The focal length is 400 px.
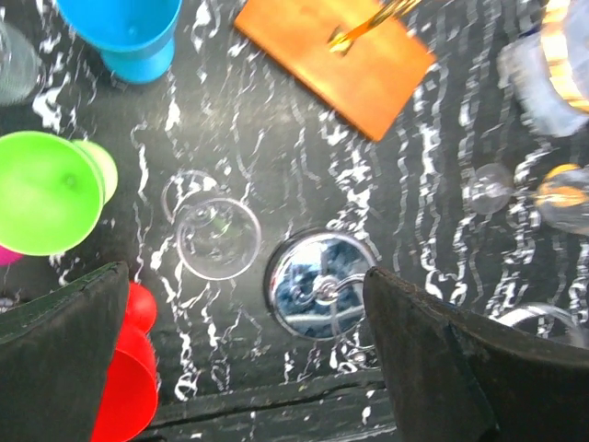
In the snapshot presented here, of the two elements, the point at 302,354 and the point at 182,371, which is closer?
the point at 182,371

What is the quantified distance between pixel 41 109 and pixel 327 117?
1.021 ft

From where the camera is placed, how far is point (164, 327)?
18.04 inches

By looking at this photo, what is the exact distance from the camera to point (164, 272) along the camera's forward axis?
44.7 centimetres

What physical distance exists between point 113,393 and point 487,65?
57.2 cm

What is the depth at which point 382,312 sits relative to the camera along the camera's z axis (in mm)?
132

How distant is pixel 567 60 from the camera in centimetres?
53.3

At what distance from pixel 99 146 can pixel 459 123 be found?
17.44 inches

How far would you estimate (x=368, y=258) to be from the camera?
0.511 meters

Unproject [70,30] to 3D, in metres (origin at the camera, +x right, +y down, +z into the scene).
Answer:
(-0.224, -0.190, 0.374)

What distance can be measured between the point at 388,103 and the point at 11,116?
0.409 meters

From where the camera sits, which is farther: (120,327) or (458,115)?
(458,115)

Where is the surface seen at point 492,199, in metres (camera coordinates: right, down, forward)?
(0.271, -0.029, 0.577)

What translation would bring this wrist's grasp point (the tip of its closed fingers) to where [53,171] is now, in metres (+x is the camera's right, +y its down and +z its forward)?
(-0.152, -0.054, 0.118)

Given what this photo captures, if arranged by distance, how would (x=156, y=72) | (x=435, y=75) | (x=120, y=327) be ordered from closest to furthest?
(x=120, y=327)
(x=156, y=72)
(x=435, y=75)

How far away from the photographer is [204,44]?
1.376 ft

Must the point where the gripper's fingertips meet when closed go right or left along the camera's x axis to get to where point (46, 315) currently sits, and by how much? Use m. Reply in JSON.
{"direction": "left", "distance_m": 0.039}

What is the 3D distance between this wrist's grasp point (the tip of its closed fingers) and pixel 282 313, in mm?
352

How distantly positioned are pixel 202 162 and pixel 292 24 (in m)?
0.176

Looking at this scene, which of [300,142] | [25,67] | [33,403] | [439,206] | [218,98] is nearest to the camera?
[33,403]

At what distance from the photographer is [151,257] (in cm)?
43.9

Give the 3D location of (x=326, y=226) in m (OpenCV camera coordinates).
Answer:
(0.038, 0.006, 0.504)

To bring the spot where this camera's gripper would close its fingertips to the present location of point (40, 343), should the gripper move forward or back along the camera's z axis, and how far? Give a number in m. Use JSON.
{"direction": "back", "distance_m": 0.066}

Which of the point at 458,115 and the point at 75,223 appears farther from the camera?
the point at 458,115

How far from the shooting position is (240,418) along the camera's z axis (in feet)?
1.692

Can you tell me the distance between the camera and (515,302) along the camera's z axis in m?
0.628

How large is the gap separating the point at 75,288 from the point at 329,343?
464mm
